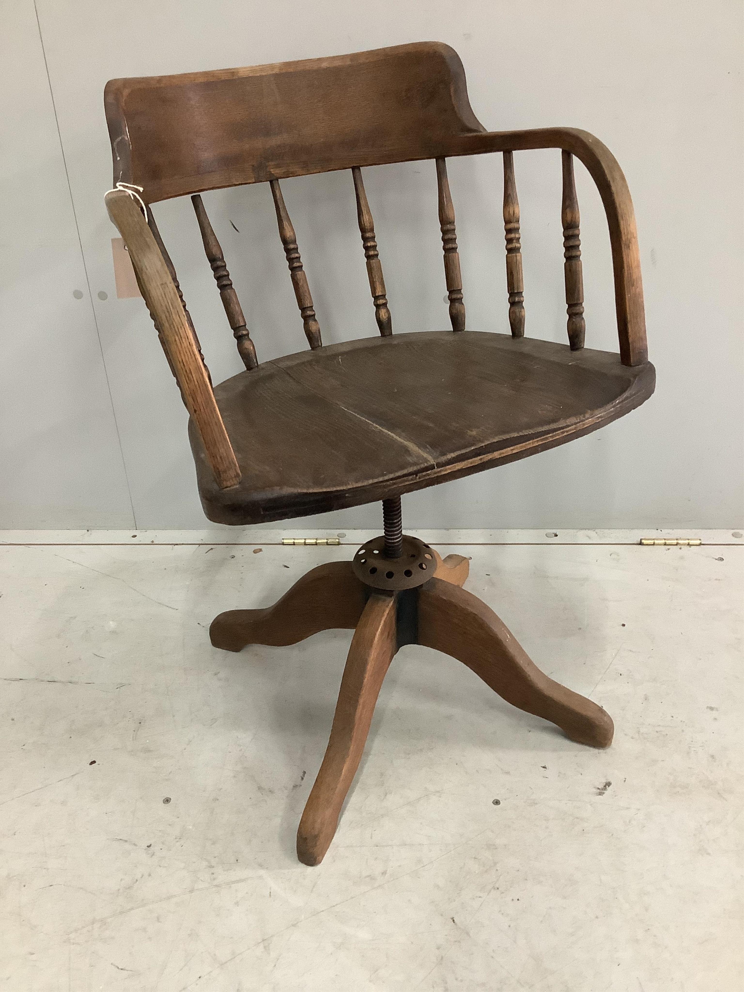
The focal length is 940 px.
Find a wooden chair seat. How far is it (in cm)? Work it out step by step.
Location: (405, 419)
Edge pixels: (194, 454), (651, 367)
Size in pixels = √((651 − 194)² + (454 − 367)²) = 465 px
Real size ≈ 47.9 cm
Distance = focal length × real size ÷ size in pixels = 940 × 47.9 ÷ 465 = 96.8 cm
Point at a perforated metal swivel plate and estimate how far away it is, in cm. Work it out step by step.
Location: (394, 567)
Edge pixels: (351, 565), (436, 563)
Size in pixels = √((436 − 351)² + (565 − 563)²) = 85 px
Real size ≈ 10.2 cm
Distance = focal length × real size ÷ size in pixels = 940 × 10.2 ÷ 85 = 112.8 cm
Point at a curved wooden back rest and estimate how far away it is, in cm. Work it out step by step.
Location: (319, 141)
Edge pixels: (113, 161), (629, 204)
Size in pixels = √((629 − 113)² + (204 − 161)²) = 518 px
Real size ≈ 62.1 cm
Distance = focal length × real size ÷ size in pixels = 940 × 62.1 ÷ 518 = 112.7 cm
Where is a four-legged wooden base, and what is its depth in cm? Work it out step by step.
Location: (376, 654)
Edge pixels: (212, 642), (608, 716)
Size in pixels = √((608 − 212)² + (716 − 642)²) = 403 px
Real size ≈ 47.9 cm
Distance = focal length × real size ÷ size in pixels = 940 × 47.9 ÷ 403 = 111.7 cm
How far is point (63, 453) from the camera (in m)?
1.556
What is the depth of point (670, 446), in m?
1.469
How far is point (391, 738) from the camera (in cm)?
115.5
